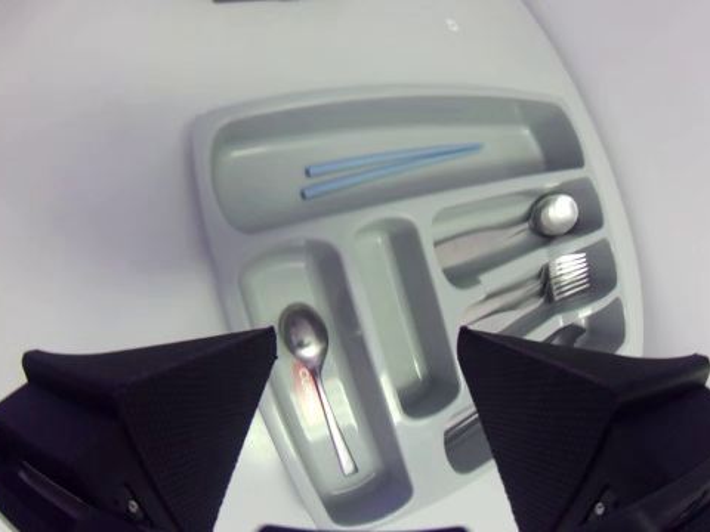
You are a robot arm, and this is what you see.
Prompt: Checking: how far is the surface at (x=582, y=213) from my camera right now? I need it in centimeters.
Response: about 29.4cm

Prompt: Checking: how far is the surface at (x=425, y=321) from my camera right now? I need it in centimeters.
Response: about 21.3cm

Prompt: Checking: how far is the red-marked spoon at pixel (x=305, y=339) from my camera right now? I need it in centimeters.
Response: about 20.5cm

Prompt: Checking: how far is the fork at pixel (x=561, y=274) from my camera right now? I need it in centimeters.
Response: about 29.1cm

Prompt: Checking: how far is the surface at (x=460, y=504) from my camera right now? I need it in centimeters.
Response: about 24.0cm

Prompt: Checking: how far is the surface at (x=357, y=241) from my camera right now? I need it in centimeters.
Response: about 21.6cm

